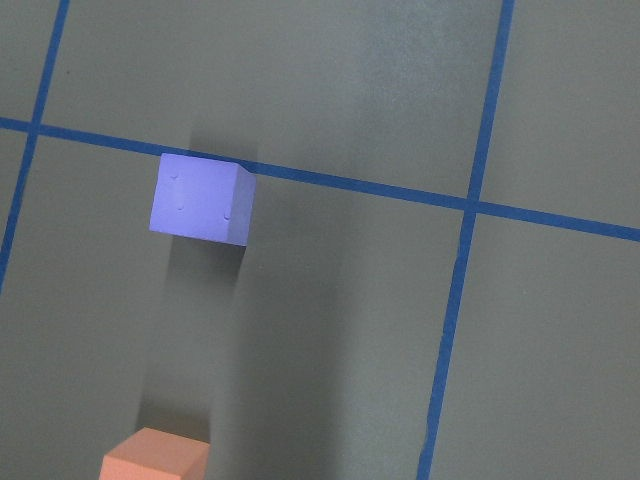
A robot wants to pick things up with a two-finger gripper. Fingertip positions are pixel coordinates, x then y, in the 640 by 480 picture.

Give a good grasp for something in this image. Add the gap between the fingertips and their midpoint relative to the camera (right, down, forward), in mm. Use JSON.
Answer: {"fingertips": [[199, 255], [210, 150]], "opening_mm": 87, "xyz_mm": [-94, -29, 377]}

